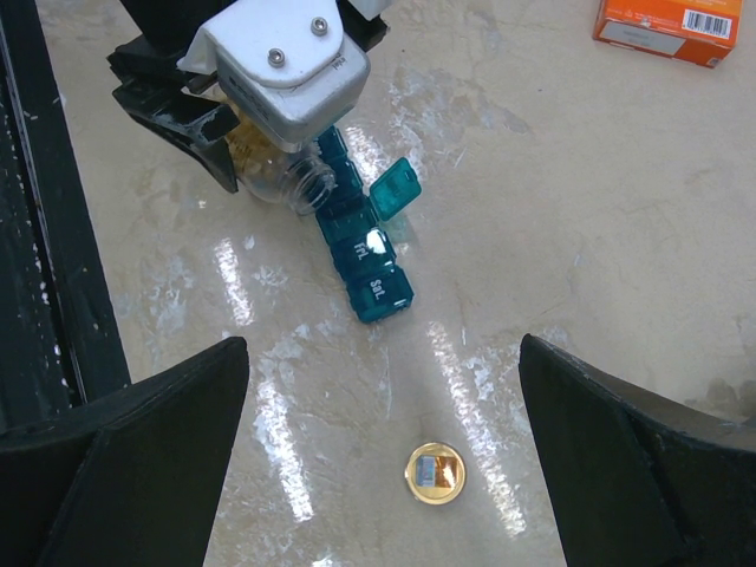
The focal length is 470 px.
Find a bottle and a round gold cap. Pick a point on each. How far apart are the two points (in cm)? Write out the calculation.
Bottle: at (298, 180), depth ≈ 28.9 cm
Round gold cap: at (434, 473), depth ≈ 28.8 cm
Gap in the image plane ≈ 20.1 cm
Depth gap = 28.9 - 28.8 = 0.1 cm
Straight-line distance = sqrt(gap in the image plane^2 + depth gap^2) = sqrt(20.1^2 + 0.1^2) = 20.1 cm
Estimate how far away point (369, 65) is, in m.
0.164
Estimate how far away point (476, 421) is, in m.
0.308
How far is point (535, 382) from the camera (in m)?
0.131
